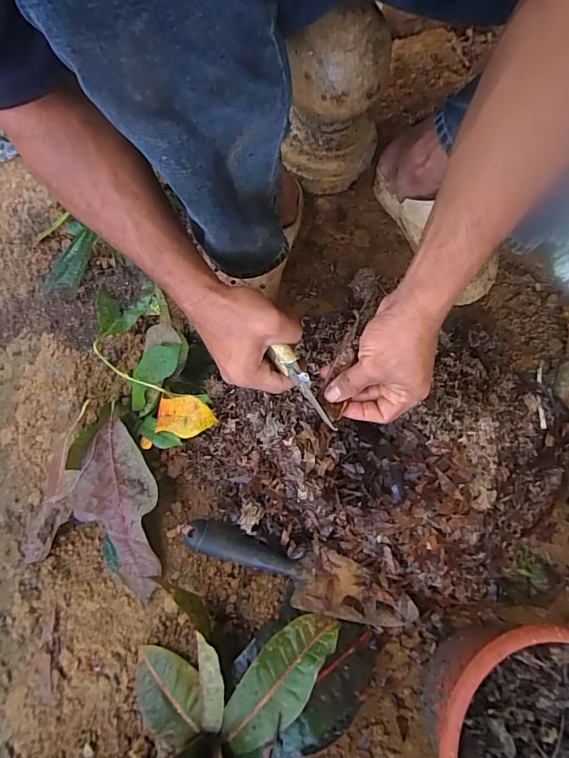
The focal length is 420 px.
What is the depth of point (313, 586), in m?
0.436
